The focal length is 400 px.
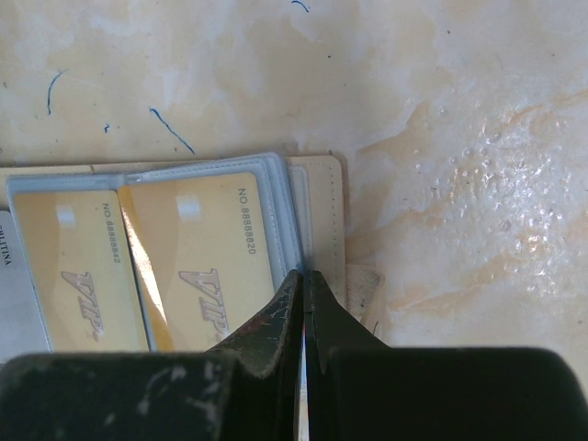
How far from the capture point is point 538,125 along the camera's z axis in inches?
4.80

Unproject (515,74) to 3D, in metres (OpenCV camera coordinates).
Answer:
(0.070, -0.046, 0.120)

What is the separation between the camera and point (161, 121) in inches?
6.18

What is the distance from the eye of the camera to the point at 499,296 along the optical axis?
0.139m

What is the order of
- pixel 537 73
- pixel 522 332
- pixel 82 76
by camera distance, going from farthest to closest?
pixel 82 76
pixel 522 332
pixel 537 73

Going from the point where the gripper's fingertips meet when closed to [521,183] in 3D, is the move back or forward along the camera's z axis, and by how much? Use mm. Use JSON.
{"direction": "back", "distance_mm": 21}

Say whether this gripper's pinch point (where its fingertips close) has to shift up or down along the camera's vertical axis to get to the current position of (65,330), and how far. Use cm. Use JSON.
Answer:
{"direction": "down", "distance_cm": 2.9}

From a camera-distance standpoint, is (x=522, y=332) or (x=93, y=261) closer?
(x=522, y=332)

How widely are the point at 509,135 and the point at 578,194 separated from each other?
3.0cm

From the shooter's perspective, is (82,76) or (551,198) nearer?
(551,198)

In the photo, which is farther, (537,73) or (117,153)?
(117,153)

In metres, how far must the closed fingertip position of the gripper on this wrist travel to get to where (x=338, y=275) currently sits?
0.012

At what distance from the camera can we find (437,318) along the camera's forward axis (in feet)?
0.481

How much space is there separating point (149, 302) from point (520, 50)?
16.3cm

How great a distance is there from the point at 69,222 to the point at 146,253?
0.120 ft

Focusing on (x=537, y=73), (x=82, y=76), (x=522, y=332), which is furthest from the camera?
(x=82, y=76)

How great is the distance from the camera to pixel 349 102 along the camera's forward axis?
0.447 ft

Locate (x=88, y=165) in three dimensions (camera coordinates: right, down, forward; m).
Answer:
(-0.084, -0.022, 0.167)

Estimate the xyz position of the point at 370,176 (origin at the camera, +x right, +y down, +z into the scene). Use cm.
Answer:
(2.7, -1.6, 14.1)

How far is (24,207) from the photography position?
0.172 m

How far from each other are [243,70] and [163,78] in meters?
0.032

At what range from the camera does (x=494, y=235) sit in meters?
0.134

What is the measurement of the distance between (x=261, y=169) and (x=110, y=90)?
0.071 meters

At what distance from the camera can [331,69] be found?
0.135 metres

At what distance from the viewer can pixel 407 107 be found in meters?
0.131

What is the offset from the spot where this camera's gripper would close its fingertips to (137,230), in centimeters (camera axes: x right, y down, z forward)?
(-6.6, -1.8, 0.9)

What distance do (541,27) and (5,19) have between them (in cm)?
19.7
